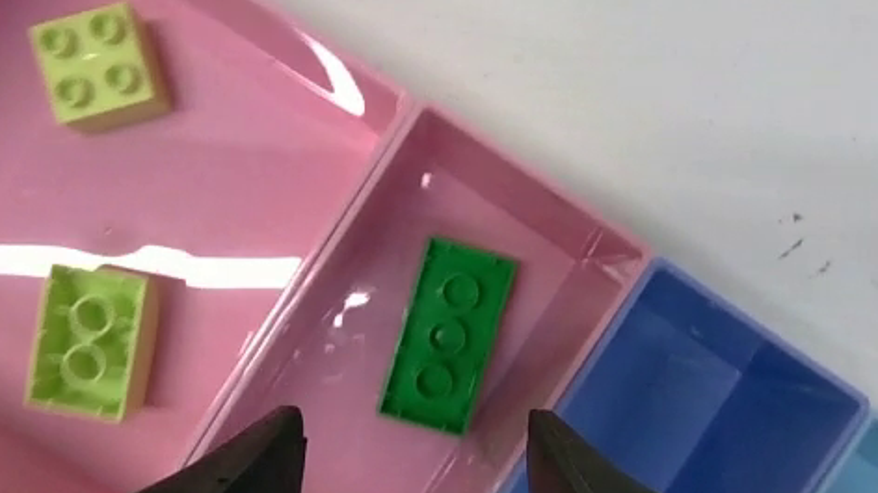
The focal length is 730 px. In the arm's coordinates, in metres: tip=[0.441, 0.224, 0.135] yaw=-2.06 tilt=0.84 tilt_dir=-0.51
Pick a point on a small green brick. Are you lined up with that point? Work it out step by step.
Small green brick: at (464, 283)
Going straight down, the gripper lands at: (417, 380)
Offset right in the image ≈ 0.016 m
Offset up in the image ≈ 0.034 m
Image right, in the arm's axes = (cos(yaw), sin(yaw)) = (cos(-2.06), sin(-2.06)) = (-0.470, -0.883)
Image up, in the arm's axes = (-sin(yaw), cos(yaw)) = (0.883, -0.470)
Move = offset right · image right + offset up · image up = 0.016 · (-0.470, -0.883) + 0.034 · (0.883, -0.470) = (0.023, -0.030) m
New position = tip + move = (0.441, 0.224) + (0.023, -0.030) = (0.464, 0.194) m
Distance to move = √(0.023² + (-0.030)²) = 0.038 m
Lined up (within 0.02 m)? 0.038 ≥ 0.02, so no
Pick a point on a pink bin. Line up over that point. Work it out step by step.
Pink bin: at (285, 199)
Going straight down, the gripper lands at: (417, 380)
Offset right in the image ≈ -0.046 m
Offset up in the image ≈ 0.063 m
Image right, in the arm's axes = (cos(yaw), sin(yaw)) = (cos(-2.06), sin(-2.06)) = (-0.470, -0.883)
Image up, in the arm's axes = (-sin(yaw), cos(yaw)) = (0.883, -0.470)
Move = offset right · image right + offset up · image up = -0.046 · (-0.470, -0.883) + 0.063 · (0.883, -0.470) = (0.077, 0.011) m
New position = tip + move = (0.441, 0.224) + (0.077, 0.011) = (0.518, 0.235) m
Distance to move = √(0.077² + 0.011²) = 0.078 m
Lined up before moving (within 0.02 m)? 0.078 ≥ 0.02, so no
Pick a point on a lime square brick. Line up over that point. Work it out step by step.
Lime square brick: at (95, 54)
Going straight down, the gripper lands at: (417, 380)
Offset right in the image ≈ -0.102 m
Offset up in the image ≈ 0.105 m
Image right, in the arm's axes = (cos(yaw), sin(yaw)) = (cos(-2.06), sin(-2.06)) = (-0.470, -0.883)
Image up, in the arm's axes = (-sin(yaw), cos(yaw)) = (0.883, -0.470)
Move = offset right · image right + offset up · image up = -0.102 · (-0.470, -0.883) + 0.105 · (0.883, -0.470) = (0.141, 0.041) m
New position = tip + move = (0.441, 0.224) + (0.141, 0.041) = (0.582, 0.265) m
Distance to move = √(0.141² + 0.041²) = 0.147 m
Lined up before moving (within 0.02 m)? 0.147 ≥ 0.02, so no
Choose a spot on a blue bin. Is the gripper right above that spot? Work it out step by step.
Blue bin: at (691, 395)
Going straight down, the gripper lands at: (417, 380)
Offset right in the image ≈ 0.099 m
Offset up in the image ≈ -0.006 m
Image right, in the arm's axes = (cos(yaw), sin(yaw)) = (cos(-2.06), sin(-2.06)) = (-0.470, -0.883)
Image up, in the arm's axes = (-sin(yaw), cos(yaw)) = (0.883, -0.470)
Move = offset right · image right + offset up · image up = 0.099 · (-0.470, -0.883) + (-0.006) · (0.883, -0.470) = (-0.052, -0.085) m
New position = tip + move = (0.441, 0.224) + (-0.052, -0.085) = (0.389, 0.139) m
Distance to move = √((-0.052)² + (-0.085)²) = 0.100 m
Lined up (within 0.02 m)? 0.100 ≥ 0.02, so no
